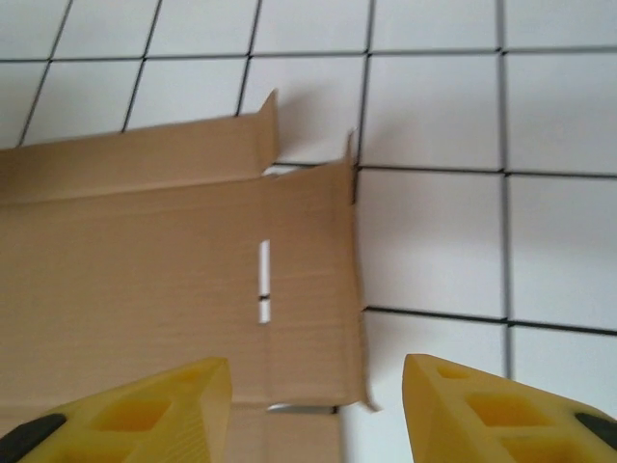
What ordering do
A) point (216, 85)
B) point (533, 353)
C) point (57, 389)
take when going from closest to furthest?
point (533, 353)
point (57, 389)
point (216, 85)

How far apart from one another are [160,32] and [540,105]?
0.324 meters

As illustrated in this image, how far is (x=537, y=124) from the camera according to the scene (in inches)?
10.42

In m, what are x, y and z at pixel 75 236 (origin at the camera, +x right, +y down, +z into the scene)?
(-0.184, 0.001, 0.299)

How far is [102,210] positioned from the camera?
30.2cm

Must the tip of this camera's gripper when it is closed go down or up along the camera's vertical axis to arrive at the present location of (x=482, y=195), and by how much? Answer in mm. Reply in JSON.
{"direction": "up", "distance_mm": 62}

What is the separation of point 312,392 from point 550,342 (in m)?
0.147

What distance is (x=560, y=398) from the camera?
0.067 meters

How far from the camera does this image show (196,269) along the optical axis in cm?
27.5

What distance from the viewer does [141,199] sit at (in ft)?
0.980

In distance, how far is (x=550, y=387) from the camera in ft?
0.718

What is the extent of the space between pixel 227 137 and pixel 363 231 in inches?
5.24

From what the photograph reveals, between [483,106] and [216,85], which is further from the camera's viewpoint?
[216,85]

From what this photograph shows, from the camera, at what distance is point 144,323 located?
27.0 cm

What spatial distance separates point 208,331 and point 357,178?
149mm

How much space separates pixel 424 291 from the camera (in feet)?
0.805

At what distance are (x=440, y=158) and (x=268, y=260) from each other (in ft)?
0.463

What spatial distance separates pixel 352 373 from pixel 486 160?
17.1 cm

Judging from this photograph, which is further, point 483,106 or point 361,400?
point 483,106

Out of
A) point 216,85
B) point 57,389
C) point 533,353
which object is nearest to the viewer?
point 533,353

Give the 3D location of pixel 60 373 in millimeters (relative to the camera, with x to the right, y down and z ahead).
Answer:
(-177, 99, 269)

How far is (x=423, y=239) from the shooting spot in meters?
0.255

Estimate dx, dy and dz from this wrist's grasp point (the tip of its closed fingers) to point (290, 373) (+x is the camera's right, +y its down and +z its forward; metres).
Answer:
(-0.013, 0.054, 0.151)

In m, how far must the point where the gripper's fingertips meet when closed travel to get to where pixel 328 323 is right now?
0.158

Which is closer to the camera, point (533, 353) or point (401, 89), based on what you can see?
point (533, 353)

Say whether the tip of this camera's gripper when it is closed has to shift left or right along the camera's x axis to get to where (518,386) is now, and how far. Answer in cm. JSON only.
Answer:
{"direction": "right", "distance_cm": 3.8}

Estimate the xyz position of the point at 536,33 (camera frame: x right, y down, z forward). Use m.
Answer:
(0.172, -0.153, 0.285)
